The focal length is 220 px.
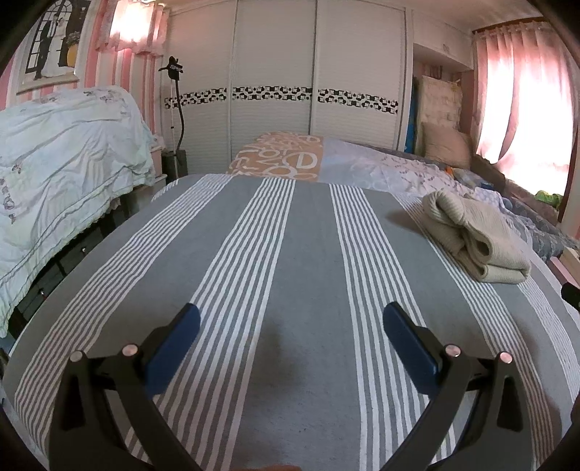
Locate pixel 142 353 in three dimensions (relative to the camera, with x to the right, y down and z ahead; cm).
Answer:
(-5.5, 4.2, 6.1)

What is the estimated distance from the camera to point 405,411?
0.124 meters

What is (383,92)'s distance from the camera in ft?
6.217

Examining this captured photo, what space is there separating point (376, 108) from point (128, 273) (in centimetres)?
255.7

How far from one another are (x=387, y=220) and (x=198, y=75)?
2769mm

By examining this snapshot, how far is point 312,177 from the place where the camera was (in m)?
1.187

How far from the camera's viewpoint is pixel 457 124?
1860 mm

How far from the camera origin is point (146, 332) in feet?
0.587

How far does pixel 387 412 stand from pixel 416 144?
2817mm

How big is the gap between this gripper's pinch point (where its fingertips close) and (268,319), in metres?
0.100

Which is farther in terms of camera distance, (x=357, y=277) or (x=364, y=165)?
(x=364, y=165)

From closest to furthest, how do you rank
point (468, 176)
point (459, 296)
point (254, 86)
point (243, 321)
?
point (243, 321) → point (459, 296) → point (468, 176) → point (254, 86)

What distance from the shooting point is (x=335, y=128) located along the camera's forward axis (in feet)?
7.179

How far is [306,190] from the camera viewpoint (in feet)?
1.760

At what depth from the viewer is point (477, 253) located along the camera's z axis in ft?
0.883

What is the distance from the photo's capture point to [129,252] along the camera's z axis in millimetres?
286

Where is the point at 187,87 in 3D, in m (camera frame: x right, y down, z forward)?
(-1.259, -1.834, 2.048)

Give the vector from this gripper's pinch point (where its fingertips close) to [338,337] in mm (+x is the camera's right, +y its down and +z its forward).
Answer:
(47, 62, 69)

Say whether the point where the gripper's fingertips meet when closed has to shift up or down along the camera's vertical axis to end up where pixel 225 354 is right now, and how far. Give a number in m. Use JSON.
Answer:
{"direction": "down", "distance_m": 0.069}

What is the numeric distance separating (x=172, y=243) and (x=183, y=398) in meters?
0.243

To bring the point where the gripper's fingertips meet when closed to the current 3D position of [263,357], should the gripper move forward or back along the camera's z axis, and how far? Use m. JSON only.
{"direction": "forward", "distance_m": 0.046}

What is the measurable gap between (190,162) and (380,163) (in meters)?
2.287

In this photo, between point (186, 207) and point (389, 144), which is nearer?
point (186, 207)

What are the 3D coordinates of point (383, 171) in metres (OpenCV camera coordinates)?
(0.528, -0.376, 1.149)

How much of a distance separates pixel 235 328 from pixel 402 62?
2.813 m

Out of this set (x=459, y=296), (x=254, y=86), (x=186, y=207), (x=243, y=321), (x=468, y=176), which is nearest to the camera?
(x=243, y=321)

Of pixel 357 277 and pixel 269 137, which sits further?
pixel 269 137
